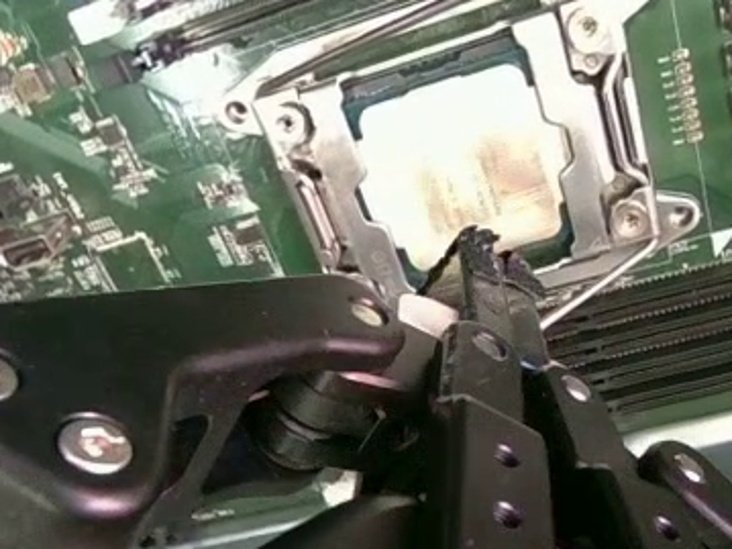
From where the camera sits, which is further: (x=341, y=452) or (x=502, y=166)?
(x=502, y=166)

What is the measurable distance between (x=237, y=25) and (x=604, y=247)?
0.099 m

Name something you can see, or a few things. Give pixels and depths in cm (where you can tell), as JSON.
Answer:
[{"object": "silvery cpu cover", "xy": [588, 88], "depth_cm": 17.8}, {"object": "thin wire locking lever", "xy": [596, 288]}]

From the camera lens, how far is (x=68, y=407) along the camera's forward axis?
7.2cm

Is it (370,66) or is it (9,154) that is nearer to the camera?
(370,66)

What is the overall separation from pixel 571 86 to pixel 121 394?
13.3 cm

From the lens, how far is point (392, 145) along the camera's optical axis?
0.188 m

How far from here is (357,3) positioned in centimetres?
18.0

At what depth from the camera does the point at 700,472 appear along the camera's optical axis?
4.40 inches

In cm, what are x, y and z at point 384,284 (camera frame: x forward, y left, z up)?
(20.5, -0.5, -0.3)

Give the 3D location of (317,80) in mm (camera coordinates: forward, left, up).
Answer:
(189, 11, 44)

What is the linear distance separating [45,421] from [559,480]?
0.210ft

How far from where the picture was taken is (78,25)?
17.4 centimetres

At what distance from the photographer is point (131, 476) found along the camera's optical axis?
0.227 feet

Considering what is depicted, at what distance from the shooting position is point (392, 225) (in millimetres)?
197

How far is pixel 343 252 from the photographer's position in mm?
205

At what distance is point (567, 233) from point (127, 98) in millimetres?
110

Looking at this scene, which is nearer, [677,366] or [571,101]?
[571,101]
